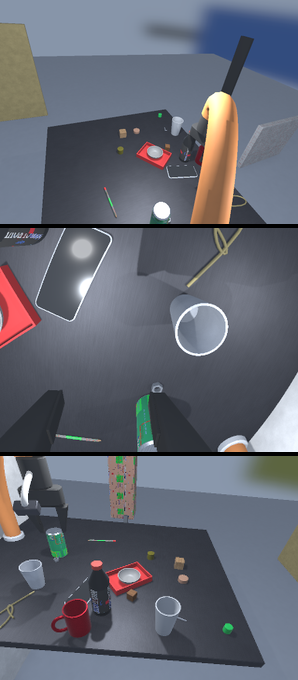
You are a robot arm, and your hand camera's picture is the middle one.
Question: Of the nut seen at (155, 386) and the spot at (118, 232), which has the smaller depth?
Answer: the spot at (118, 232)

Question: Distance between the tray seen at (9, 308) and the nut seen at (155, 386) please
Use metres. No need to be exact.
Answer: 0.30 m

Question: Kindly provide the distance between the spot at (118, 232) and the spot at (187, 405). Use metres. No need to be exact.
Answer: 0.36 m

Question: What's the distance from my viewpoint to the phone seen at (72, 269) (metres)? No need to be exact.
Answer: 0.29 m

